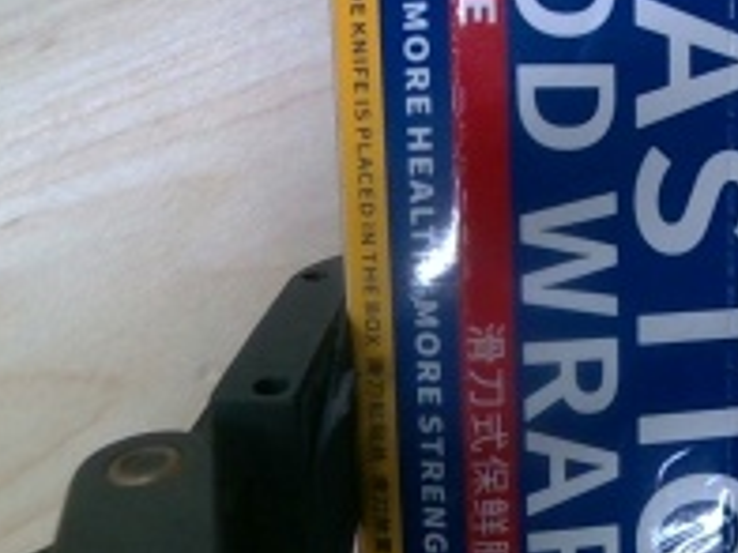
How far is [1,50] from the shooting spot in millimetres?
128

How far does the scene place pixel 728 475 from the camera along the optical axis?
82 mm

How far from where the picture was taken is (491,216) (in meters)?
0.081

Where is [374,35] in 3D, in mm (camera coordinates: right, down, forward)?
(1, -24, 81)

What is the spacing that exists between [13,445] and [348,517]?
7.4cm

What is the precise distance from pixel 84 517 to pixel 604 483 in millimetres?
49

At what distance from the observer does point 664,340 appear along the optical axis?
0.265 feet

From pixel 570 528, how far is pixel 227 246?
7.2cm

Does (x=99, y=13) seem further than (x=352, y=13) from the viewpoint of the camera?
Yes

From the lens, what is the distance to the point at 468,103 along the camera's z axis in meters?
0.080

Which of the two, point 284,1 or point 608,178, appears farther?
point 284,1

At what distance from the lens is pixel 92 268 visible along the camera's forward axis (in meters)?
0.133

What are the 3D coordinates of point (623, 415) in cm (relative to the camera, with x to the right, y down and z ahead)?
(2.6, 1.4, 8.2)

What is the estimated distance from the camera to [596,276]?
8.0 cm

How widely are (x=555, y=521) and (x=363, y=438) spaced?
0.022 meters

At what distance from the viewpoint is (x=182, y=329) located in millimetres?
134

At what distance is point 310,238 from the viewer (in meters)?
0.132

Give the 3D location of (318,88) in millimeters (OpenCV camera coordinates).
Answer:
(-7, -29, 129)

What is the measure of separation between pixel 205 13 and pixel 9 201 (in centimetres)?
4.1

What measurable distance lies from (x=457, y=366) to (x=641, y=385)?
19 mm
